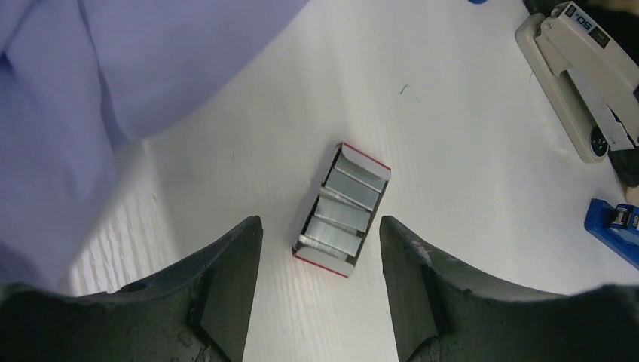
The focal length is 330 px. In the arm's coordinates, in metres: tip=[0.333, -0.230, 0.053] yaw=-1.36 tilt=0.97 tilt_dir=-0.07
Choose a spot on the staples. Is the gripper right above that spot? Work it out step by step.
Staples: at (343, 207)
Going straight down, the gripper lands at: (291, 216)
Error right in the picture ≈ 0.032 m
Error up in the picture ≈ 0.004 m
Picture right, in the arm's axes = (cos(yaw), sin(yaw)) = (cos(-1.36), sin(-1.36)) = (0.209, -0.978)
Picture up, in the arm's axes = (-sin(yaw), cos(yaw)) = (0.978, 0.209)
Move = error right × picture right + error up × picture up = 0.032 × (0.209, -0.978) + 0.004 × (0.978, 0.209) = (0.011, -0.030) m
Target = tip + move = (0.333, -0.230) + (0.011, -0.030) = (0.344, -0.260) m
Distance to move = √(0.011² + (-0.030)²) = 0.032 m
Lined up (within 0.02 m)? 0.032 ≥ 0.02, so no
